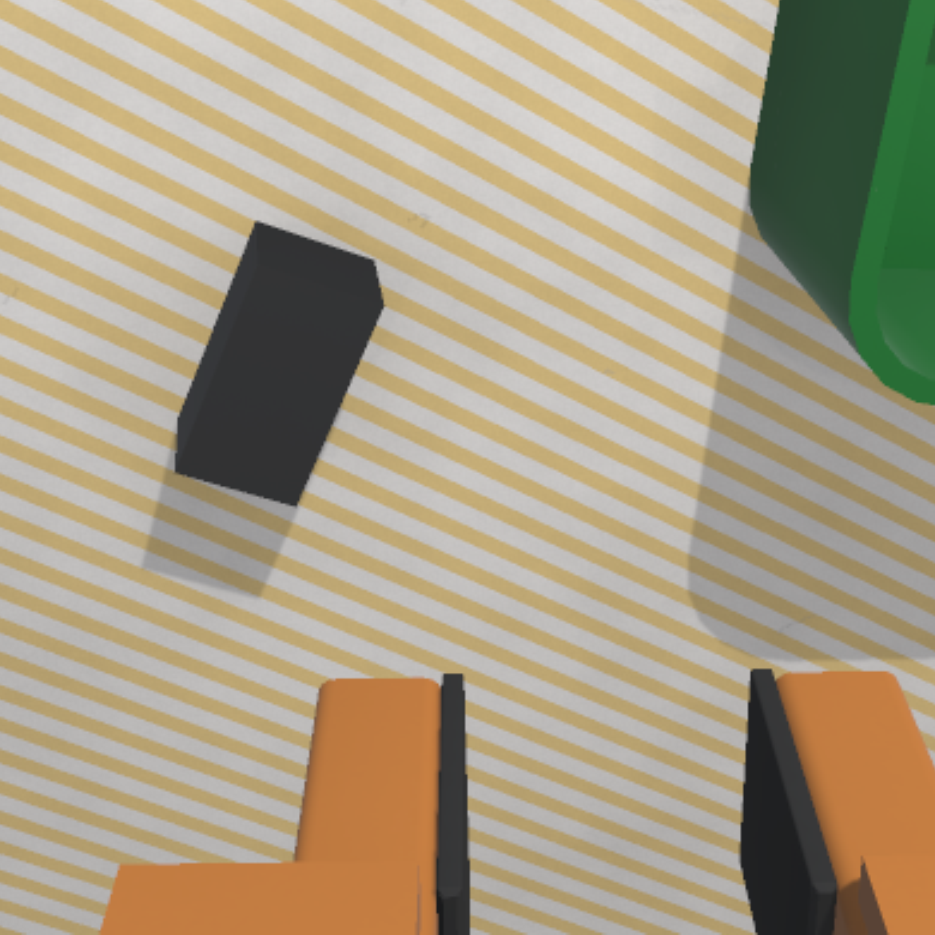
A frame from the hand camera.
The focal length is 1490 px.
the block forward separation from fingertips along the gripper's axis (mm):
146
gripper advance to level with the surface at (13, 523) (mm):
161
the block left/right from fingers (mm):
left: 48
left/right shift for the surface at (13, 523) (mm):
left: 106
